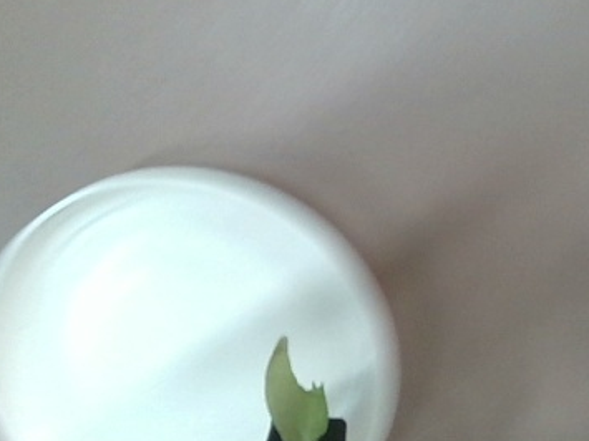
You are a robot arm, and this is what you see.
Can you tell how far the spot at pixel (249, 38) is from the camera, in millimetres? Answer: 295 millimetres
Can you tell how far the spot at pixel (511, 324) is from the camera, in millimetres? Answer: 310 millimetres
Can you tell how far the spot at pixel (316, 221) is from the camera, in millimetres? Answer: 308 millimetres
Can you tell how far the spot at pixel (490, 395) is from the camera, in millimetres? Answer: 321 millimetres
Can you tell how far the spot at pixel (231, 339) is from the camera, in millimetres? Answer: 324 millimetres
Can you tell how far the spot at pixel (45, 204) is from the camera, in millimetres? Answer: 326 millimetres
